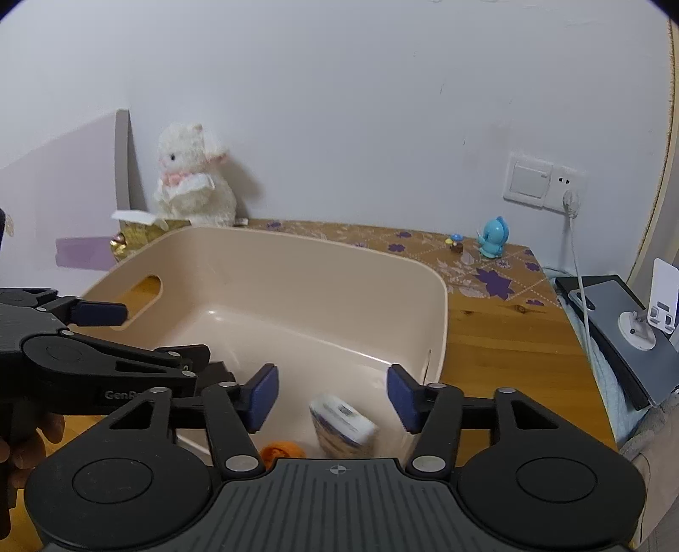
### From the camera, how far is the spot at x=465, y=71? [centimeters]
Estimated at 39.3 centimeters.

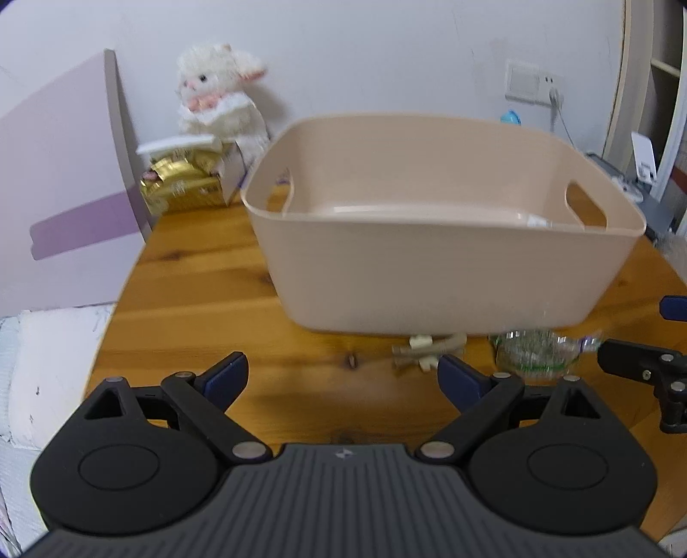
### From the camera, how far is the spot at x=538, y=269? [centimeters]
Estimated at 17.2 centimeters.

